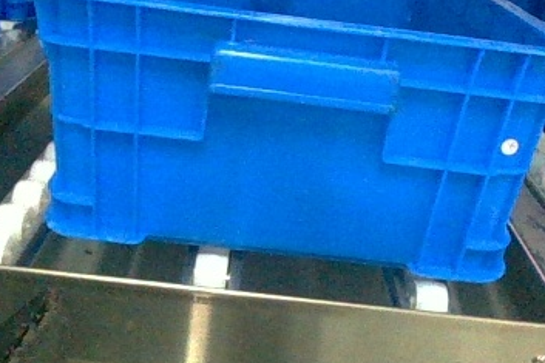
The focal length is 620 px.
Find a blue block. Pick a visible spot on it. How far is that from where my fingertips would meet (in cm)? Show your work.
Where the fingertips would meet: pixel (315, 322), depth ≈ 10.1 cm
Blue block: pixel (247, 104), depth ≈ 35.8 cm
Ahead = object depth − fingertip depth = 35.8 − 10.1 = 25.7 cm
Right of the fingertips ≈ -1.6 cm
Down from the fingertips ≈ -6.8 cm
Straight-line distance = √(ahead² + right² + down²) = √(25.7² + (-1.6)² + (-6.8)²) = 26.6 cm
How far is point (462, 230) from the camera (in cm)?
39.9
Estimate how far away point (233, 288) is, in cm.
41.1
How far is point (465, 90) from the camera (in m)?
0.349
